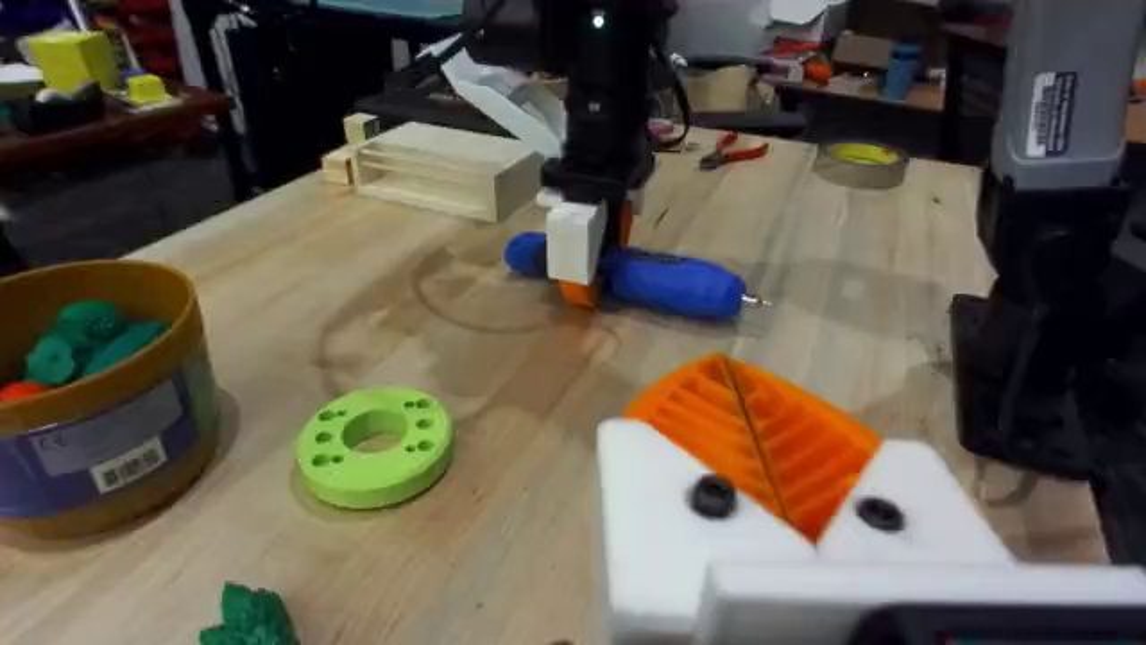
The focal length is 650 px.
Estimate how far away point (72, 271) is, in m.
0.385
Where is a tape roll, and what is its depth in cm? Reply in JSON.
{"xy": [856, 163], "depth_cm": 77.7}
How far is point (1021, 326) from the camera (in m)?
0.427
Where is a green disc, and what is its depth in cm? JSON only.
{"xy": [376, 441], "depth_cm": 39.9}
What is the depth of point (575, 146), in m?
0.452
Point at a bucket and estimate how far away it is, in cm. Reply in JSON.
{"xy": [110, 439], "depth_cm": 31.2}
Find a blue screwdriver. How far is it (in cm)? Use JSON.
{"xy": [667, 283], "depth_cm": 51.0}
